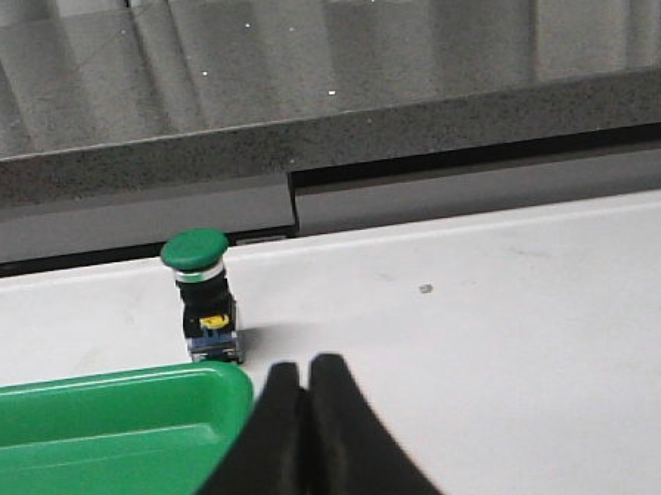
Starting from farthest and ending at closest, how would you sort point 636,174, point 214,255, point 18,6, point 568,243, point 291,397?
point 18,6 → point 636,174 → point 568,243 → point 214,255 → point 291,397

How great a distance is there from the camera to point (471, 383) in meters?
0.397

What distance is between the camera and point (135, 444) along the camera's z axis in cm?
38.9

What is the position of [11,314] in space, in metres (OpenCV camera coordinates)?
(-0.231, 0.048, 0.522)

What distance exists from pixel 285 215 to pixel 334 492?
0.488 meters

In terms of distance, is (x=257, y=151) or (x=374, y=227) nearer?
(x=257, y=151)

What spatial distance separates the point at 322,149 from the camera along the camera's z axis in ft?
1.707

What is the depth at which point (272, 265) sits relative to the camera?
0.534 metres

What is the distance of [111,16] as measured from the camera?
3.341 feet

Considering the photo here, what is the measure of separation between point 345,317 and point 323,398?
36.8cm

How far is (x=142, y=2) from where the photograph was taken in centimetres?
108.2

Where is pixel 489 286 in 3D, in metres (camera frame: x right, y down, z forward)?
(0.102, 0.025, 0.475)

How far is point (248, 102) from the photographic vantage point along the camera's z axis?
1.851 feet

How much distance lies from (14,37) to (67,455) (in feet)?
2.560

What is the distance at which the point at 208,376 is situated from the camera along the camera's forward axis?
0.388 m

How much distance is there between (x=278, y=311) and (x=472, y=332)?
0.127 metres

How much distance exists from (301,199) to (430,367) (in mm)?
193

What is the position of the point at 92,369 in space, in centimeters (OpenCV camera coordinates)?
(-14.9, 7.6, 45.3)

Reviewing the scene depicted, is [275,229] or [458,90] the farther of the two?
[275,229]

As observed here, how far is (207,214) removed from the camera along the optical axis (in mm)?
557

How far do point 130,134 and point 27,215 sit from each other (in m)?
0.104

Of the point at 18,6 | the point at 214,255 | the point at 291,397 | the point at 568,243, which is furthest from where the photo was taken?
the point at 18,6

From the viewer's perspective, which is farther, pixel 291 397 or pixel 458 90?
pixel 458 90
